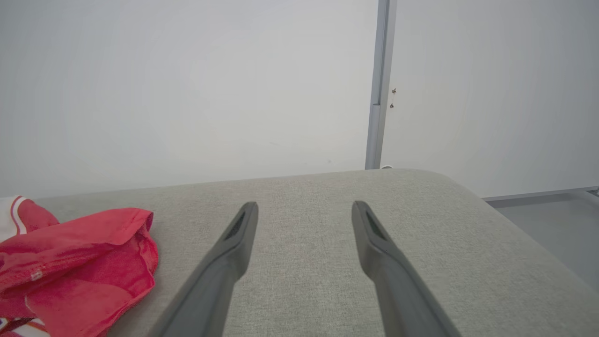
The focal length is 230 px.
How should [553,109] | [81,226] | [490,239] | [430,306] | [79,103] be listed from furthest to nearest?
[553,109]
[79,103]
[490,239]
[81,226]
[430,306]

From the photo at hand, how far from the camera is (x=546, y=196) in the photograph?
87.3 cm

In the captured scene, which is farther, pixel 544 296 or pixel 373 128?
pixel 373 128

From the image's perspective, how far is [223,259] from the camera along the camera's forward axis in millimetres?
78

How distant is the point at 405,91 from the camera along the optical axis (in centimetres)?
63.8

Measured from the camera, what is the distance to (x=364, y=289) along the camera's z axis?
8.71 inches

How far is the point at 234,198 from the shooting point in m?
0.378

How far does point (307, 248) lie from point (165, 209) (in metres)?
0.238

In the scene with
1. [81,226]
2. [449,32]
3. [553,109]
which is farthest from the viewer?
[553,109]

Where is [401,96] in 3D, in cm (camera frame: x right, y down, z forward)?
(28.2, -25.5, 64.3)

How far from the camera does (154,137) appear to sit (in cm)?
56.6

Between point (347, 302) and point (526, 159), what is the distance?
37.67 inches

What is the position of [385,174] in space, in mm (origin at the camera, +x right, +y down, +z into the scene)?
(167, -24, 454)

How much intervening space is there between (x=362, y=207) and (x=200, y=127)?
1.839 feet

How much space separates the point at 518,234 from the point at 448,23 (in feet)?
1.823

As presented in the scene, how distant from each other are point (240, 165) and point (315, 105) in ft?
0.822

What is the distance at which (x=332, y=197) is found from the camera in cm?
36.7

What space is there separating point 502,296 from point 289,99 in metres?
0.515

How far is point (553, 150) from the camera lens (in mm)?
773

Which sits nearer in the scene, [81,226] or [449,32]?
[81,226]

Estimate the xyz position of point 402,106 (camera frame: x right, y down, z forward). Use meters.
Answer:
(0.289, -0.230, 0.656)

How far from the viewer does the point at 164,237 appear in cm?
29.3

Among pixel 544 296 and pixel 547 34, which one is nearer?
pixel 544 296
